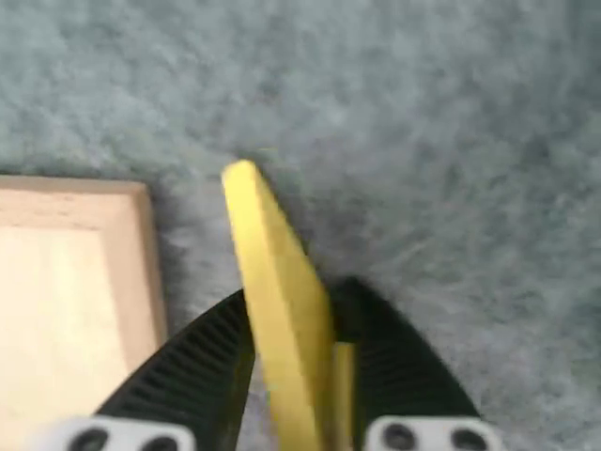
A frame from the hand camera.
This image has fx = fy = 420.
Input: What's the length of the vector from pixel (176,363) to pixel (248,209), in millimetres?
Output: About 37 mm.
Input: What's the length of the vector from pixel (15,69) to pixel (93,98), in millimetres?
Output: About 17 mm.
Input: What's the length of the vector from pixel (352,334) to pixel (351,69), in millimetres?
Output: About 61 mm.
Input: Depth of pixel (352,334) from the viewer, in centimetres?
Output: I'd say 10.3 cm.
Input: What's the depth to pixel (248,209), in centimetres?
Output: Pixel (248,209) sits about 9.9 cm away.
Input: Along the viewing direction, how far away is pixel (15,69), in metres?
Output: I'd estimate 0.093 m.
